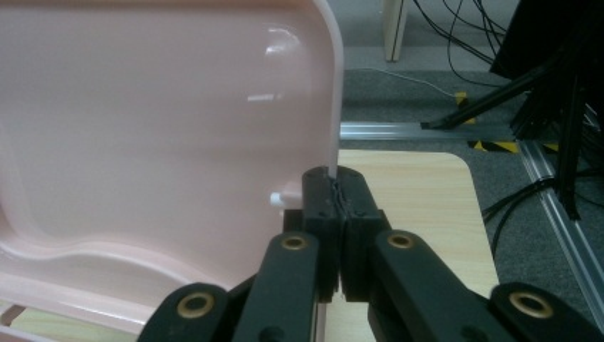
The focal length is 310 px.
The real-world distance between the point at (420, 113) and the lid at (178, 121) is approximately 1.219 m.
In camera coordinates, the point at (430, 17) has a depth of 1.616 m.
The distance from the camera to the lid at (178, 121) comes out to 0.172 m.
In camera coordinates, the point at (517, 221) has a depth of 0.948 m.
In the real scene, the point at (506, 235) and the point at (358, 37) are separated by 1.175 m, point to point.
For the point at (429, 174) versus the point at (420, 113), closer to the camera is the point at (429, 174).
